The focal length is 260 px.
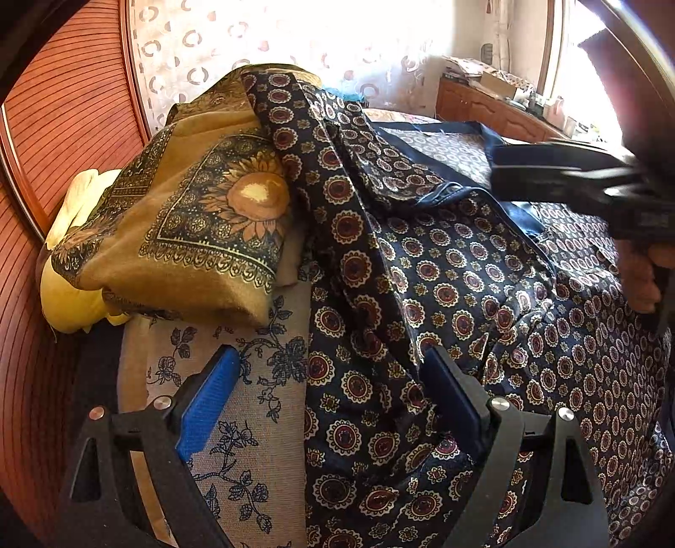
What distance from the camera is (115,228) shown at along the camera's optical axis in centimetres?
12.1

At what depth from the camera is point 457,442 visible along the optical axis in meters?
0.068

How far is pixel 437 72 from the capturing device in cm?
149.5

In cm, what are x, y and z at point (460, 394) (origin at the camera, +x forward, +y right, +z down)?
(7.4, 4.3, 3.7)

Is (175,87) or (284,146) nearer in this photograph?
(284,146)

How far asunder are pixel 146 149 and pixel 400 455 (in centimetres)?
25.8

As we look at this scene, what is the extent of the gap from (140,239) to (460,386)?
150mm

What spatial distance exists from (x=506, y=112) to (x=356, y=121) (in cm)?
173.1

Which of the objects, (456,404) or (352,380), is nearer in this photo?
(456,404)

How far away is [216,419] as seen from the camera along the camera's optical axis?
0.082m

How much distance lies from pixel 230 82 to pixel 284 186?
0.704 feet

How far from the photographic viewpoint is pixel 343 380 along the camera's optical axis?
103mm

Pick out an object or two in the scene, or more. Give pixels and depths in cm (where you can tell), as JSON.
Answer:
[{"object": "navy patterned shirt", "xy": [464, 270], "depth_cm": 14.4}, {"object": "yellow cushion", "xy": [72, 295]}]

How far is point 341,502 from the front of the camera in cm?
7.3

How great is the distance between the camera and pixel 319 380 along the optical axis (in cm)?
10.2

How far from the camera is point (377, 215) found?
0.530 feet

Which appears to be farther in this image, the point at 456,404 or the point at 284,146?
the point at 284,146

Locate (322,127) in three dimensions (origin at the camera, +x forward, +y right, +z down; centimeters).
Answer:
(12.6, -0.5, -8.6)
